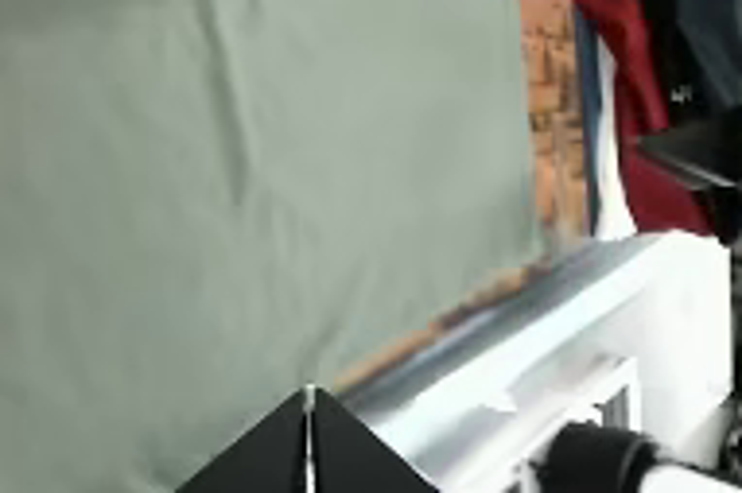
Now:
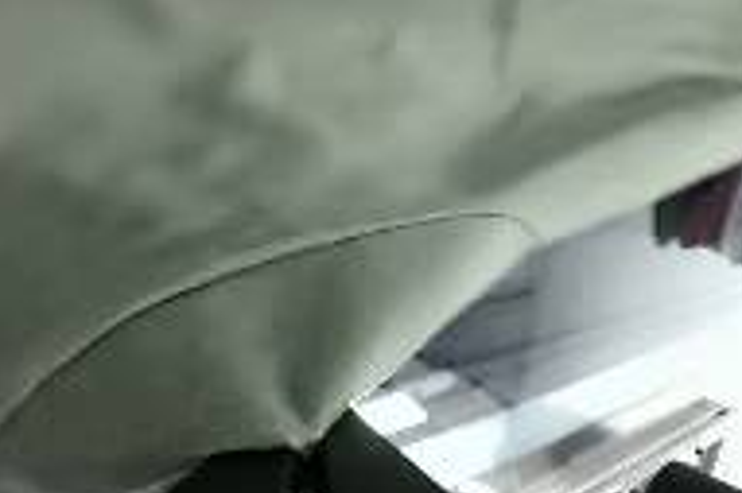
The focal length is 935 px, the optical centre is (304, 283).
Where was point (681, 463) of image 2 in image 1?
[577, 422]
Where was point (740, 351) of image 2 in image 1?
[614, 305]
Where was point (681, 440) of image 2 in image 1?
[576, 400]
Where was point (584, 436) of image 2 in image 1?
[465, 427]
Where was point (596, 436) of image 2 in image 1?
[479, 423]
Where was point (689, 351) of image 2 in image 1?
[552, 323]
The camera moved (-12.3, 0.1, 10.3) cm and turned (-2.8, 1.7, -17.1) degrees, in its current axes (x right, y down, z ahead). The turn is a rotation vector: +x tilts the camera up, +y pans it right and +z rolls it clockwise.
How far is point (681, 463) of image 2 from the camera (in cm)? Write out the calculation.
Match in image 1: (577, 422)
Lens distortion: small
Without the rotation = (577, 422) rotated by (2.8, -1.7, 17.1) degrees = (500, 444)
Disparity in x = 500 - 681 = -181 px
Pixels from centre = 500 - 304 = 196 px
Depth = (focal length * move right - pixels from centre * move ahead) / disparity = (935 * (-12.3) - 196 * 10.3) / (-181) = (-11500.5 - 2018.8) / (-181) = -13519.3 / (-181) = 74.7 cm
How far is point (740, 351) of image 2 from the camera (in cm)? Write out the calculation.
Match in image 1: (614, 305)
Lens distortion: small
Without the rotation = (614, 305) rotated by (2.8, -1.7, 17.1) degrees = (570, 345)
Disparity in x = 570 - 740 = -170 px
Pixels from centre = 570 - 304 = 266 px
Depth = (focal length * move right - pixels from centre * move ahead) / disparity = (935 * (-12.3) - 266 * 10.3) / (-170) = (-11500.5 - 2739.8) / (-170) = -14240.3 / (-170) = 83.8 cm
